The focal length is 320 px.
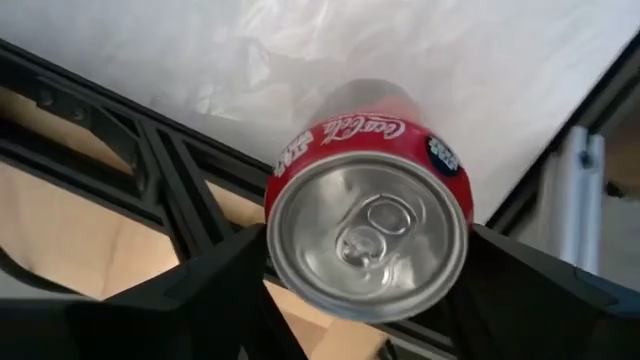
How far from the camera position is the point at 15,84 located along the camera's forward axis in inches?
7.98

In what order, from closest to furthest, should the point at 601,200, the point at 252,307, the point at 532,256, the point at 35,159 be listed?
the point at 532,256 < the point at 252,307 < the point at 601,200 < the point at 35,159

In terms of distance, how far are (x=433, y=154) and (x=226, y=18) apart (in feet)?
0.524

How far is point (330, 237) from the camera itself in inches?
3.86

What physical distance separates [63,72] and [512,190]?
30.6 centimetres

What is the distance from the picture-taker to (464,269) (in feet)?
0.320

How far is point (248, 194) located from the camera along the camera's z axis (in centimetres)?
22.0

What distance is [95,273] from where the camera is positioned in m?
0.281

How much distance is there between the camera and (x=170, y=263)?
261 millimetres

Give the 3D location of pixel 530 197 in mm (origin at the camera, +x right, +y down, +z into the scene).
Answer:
(128, 9, 198)

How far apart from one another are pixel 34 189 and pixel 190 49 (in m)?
0.163

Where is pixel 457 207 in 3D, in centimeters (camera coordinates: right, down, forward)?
(3.8, 0.7, 9.0)

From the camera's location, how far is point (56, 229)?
0.259m

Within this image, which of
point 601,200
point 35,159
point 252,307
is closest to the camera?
point 252,307

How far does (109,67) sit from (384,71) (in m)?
0.178

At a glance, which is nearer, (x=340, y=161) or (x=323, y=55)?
(x=340, y=161)

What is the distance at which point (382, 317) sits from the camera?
4.03 inches

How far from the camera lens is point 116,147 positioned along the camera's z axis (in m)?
0.203

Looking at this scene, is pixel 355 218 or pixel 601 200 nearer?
pixel 355 218

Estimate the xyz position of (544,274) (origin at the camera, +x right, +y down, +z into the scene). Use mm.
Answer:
(46, 19, 66)

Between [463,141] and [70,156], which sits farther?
[70,156]

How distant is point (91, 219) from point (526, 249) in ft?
0.934

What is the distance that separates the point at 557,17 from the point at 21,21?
32.0cm
